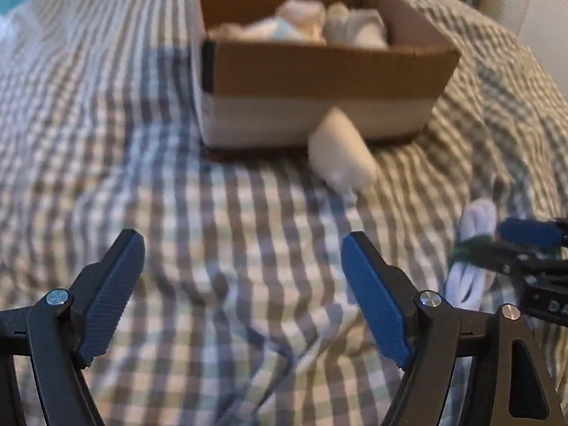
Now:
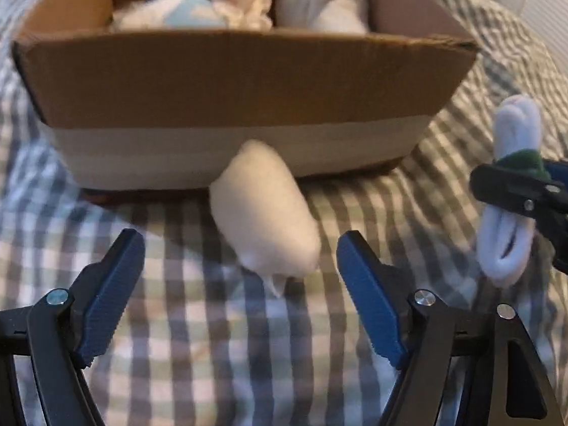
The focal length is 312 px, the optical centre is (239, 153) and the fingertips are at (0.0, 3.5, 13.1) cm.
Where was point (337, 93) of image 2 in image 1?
[379, 82]
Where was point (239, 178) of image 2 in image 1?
[328, 129]
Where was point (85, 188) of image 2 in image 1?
[214, 146]
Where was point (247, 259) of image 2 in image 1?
[336, 176]
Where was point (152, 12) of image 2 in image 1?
[260, 31]
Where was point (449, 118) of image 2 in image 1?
[448, 107]
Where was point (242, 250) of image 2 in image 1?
[332, 171]
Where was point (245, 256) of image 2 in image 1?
[334, 174]
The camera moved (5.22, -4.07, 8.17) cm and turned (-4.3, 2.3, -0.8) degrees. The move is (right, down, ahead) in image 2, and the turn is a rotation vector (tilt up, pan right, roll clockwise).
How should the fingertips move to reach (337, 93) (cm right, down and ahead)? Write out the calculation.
In image 1: (379, 82)
Lens distortion: too large to triangulate
Depth by eye ≈ 11.7 cm
Right of the camera ≈ 3.9 cm
Down from the camera ≈ -2.4 cm
Offset = (right, down, depth) - fingertips = (3.9, -2.4, 11.7) - (0.0, 3.5, 13.1) = (3.9, -5.9, -1.4) cm
Is that point where the fingertips would close? no
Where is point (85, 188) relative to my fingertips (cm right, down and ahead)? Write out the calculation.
In image 1: (214, 146)
Lens distortion: too large to triangulate
Depth by eye ≈ 14.5 cm
Right of the camera ≈ -7.8 cm
Down from the camera ≈ 1.8 cm
Offset = (right, down, depth) - fingertips = (-7.8, 1.8, 14.5) - (0.0, 3.5, 13.1) = (-7.8, -1.7, 1.4) cm
Is that point where the fingertips would close? no
